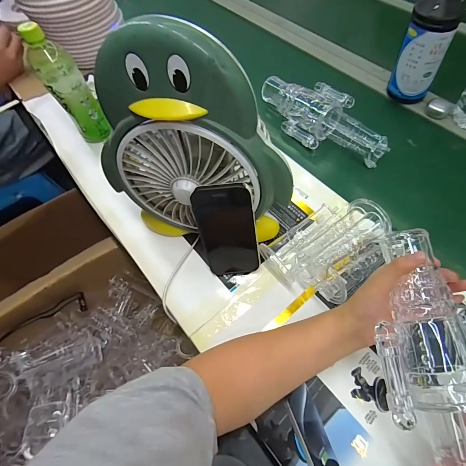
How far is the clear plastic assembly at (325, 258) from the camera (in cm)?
42.0
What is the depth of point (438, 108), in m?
0.607
